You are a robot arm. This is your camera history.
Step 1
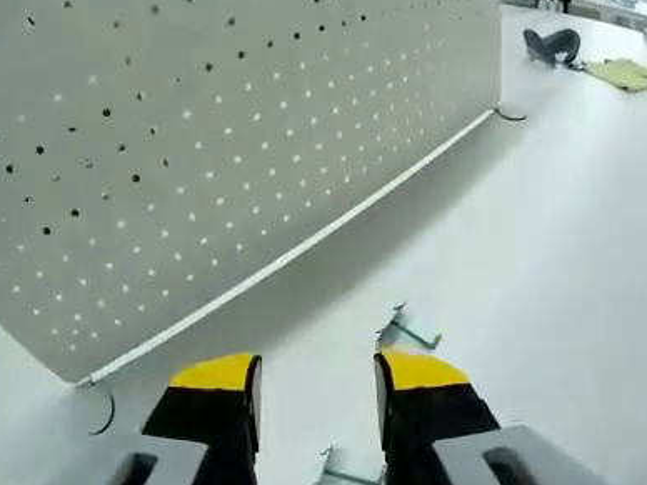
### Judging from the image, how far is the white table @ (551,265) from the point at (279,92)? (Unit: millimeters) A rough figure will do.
291 millimeters

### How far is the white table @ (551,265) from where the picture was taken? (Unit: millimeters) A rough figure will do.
285 millimeters

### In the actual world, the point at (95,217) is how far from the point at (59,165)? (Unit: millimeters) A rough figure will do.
47 millimeters

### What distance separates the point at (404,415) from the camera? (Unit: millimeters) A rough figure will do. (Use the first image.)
72 millimeters

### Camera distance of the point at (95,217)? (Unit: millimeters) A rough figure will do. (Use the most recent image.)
209 millimeters

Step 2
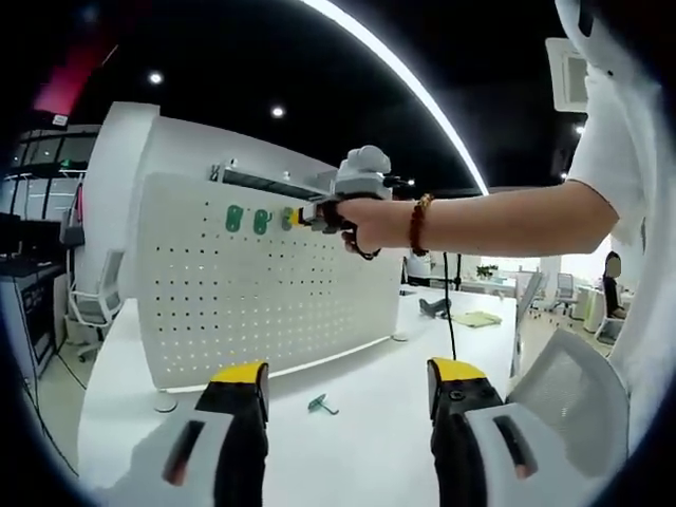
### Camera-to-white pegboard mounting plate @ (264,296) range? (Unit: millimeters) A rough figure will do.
394 millimeters

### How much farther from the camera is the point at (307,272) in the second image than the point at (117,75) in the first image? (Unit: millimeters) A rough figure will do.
289 millimeters

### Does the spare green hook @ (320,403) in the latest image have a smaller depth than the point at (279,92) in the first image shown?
no

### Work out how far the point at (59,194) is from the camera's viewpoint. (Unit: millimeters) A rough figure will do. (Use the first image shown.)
183 millimeters

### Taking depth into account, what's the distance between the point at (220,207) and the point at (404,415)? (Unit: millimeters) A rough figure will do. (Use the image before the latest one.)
236 millimeters

